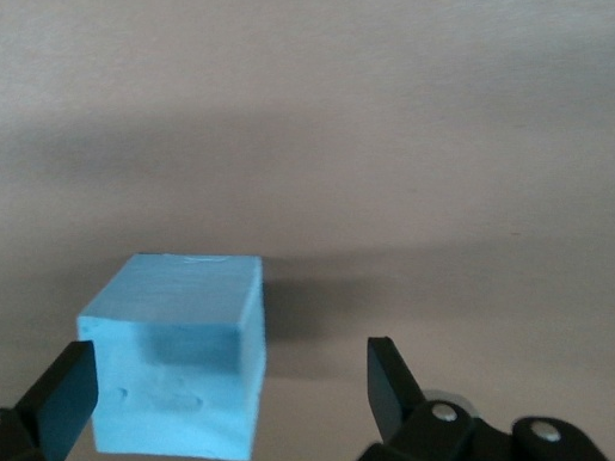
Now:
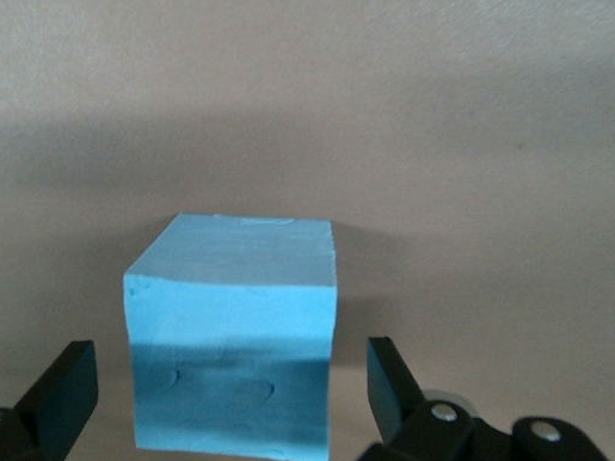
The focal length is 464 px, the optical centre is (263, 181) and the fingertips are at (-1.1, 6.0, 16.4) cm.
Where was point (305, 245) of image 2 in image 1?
[232, 282]
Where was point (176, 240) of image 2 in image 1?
[126, 281]
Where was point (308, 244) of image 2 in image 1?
[235, 280]
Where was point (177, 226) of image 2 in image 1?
[131, 266]
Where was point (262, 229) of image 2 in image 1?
[200, 267]
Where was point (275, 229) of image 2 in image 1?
[211, 267]
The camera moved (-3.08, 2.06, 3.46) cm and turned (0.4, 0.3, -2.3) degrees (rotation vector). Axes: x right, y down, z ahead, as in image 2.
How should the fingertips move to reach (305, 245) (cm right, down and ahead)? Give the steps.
Match in image 1: (232, 282)
Lens distortion: small
Without the rotation = (232, 282) rotated by (-0.4, -0.3, 2.3) degrees = (225, 284)
Parallax in x = 225 - 305 = -80 px
Pixels from centre = 225 - 263 = -38 px
Depth = (focal length × move right - pixels from centre × move ahead) / parallax = (464 × (-3.08) - (-38) × 3.46) / (-80) = (-1429.12 - (-131.48)) / (-80) = -1297.64 / (-80) = 16.2 cm
Right of the camera = (x - centre x) × depth / focal length = (305 - 263) × 16.2 / 464 = 1.5 cm
Down from the camera = (y - centre y) × depth / focal length = (245 - 181) × 16.2 / 464 = 2.2 cm
From the fingertips = (right, down, depth) - fingertips = (1.5, 2.2, 16.2) - (-1.1, 6.0, 16.4) = (2.6, -3.8, -0.2) cm
Between the fingers? no
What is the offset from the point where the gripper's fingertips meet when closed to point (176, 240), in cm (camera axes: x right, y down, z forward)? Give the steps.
Match in image 1: (126, 281)
Lens distortion: small
Without the rotation = (126, 281) rotated by (-0.4, -0.3, 2.3) degrees = (119, 279)
Parallax in x = 119 - 176 = -57 px
Pixels from centre = 119 - 263 = -144 px
Depth = (focal length × move right - pixels from centre × move ahead) / parallax = (464 × (-3.08) - (-144) × 3.46) / (-57) = (-1429.12 - (-498.24)) / (-57) = -930.88 / (-57) = 16.3 cm
Right of the camera = (x - centre x) × depth / focal length = (176 - 263) × 16.3 / 464 = -3.1 cm
Down from the camera = (y - centre y) × depth / focal length = (240 - 181) × 16.3 / 464 = 2.1 cm
From the fingertips = (right, down, depth) - fingertips = (-3.1, 2.1, 16.3) - (-1.1, 6.0, 16.4) = (-2.0, -3.9, -0.1) cm
Between the fingers? no
